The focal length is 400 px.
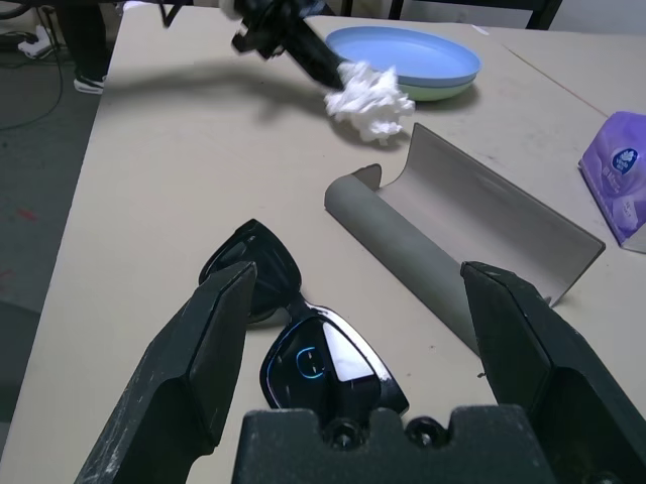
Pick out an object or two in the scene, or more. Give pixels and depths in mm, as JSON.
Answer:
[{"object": "sunglasses", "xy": [303, 342], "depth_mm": 190}]

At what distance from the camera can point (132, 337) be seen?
19.4cm

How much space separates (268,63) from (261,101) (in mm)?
101

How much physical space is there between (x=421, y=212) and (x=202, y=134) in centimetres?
19.2

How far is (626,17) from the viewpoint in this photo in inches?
52.83

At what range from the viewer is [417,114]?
1.404 feet

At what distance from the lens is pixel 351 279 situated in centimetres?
24.4

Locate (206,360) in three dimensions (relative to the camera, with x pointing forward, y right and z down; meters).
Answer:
(0.084, -0.024, 0.026)

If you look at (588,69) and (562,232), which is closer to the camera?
(562,232)

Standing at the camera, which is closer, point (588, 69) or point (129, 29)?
point (129, 29)

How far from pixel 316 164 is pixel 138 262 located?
0.16m

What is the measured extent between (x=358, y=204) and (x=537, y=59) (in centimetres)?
55.3

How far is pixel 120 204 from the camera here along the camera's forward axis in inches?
10.25

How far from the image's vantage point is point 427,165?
306 mm

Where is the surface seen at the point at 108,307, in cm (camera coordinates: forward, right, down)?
(20.4, -10.8, 3.5)

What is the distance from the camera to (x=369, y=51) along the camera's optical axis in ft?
1.66

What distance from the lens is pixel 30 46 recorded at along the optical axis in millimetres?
2015

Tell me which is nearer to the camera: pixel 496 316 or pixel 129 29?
pixel 496 316
